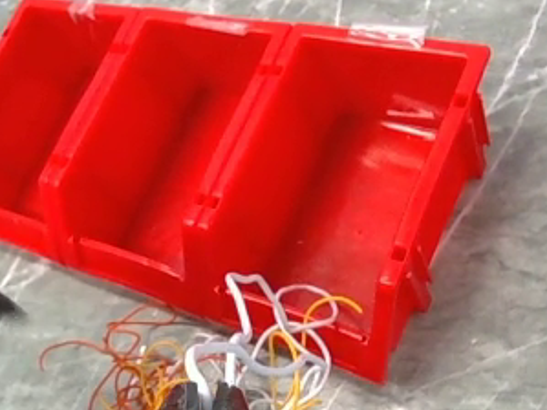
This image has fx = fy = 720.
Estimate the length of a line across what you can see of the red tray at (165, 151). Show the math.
Real size ~ 18.2 cm
Edge pixels: (161, 300), (261, 21)
Apparent size = sqrt((261 - 161)**2 + (300 - 21)**2) = 296 px
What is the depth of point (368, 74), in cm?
42.6
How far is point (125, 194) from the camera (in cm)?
51.8
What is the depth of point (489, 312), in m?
0.40
